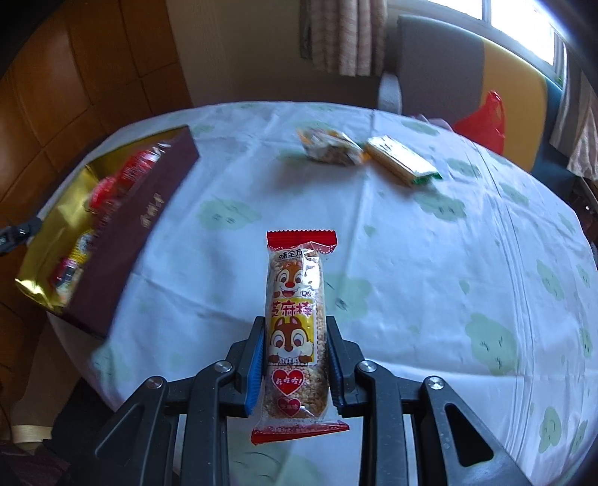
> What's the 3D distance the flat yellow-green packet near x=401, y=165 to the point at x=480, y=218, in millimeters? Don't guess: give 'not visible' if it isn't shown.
Approximately 114 mm.
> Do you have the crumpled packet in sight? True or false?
true
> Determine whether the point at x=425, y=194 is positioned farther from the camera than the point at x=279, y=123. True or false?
false
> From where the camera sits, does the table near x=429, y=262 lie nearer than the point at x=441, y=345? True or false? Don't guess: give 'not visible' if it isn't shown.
false
